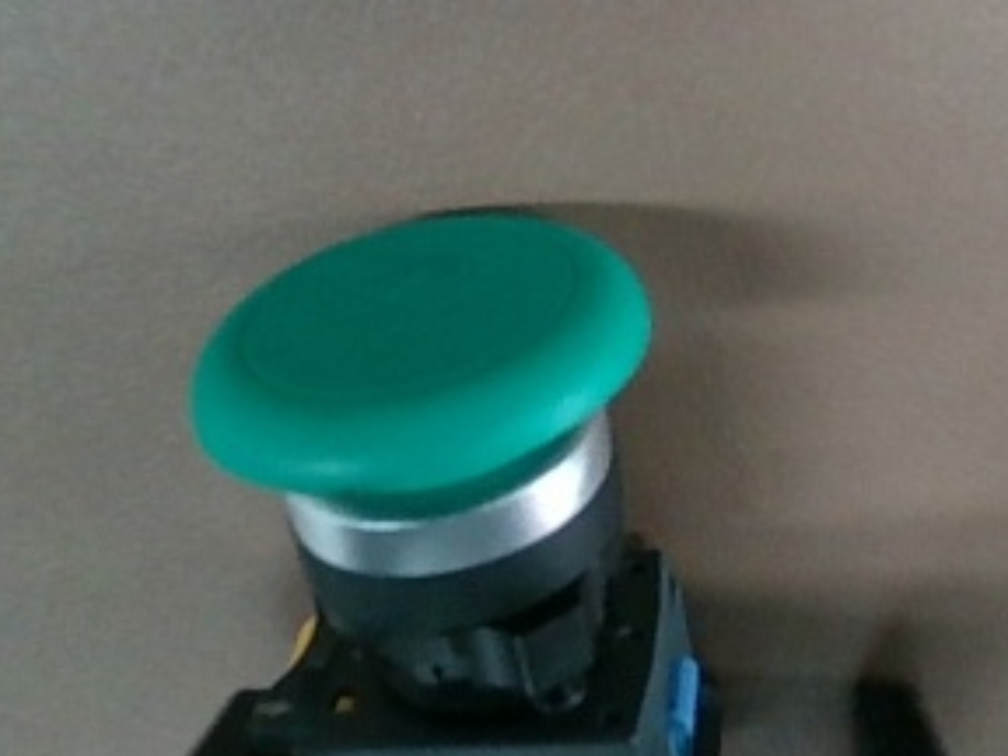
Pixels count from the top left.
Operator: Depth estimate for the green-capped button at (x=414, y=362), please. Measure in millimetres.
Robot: 111
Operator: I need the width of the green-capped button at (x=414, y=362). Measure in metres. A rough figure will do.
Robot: 0.04
